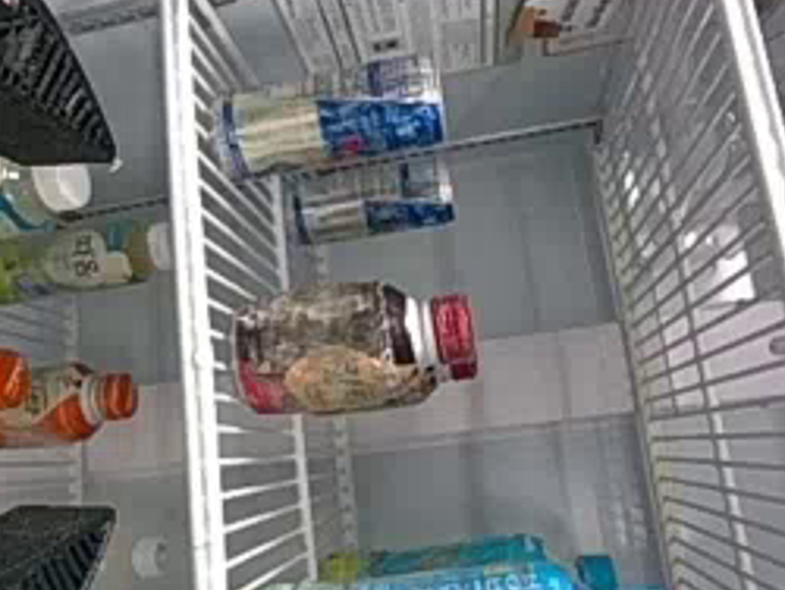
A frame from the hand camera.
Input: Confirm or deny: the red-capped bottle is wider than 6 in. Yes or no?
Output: No
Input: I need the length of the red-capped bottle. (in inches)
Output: About 5.1 in
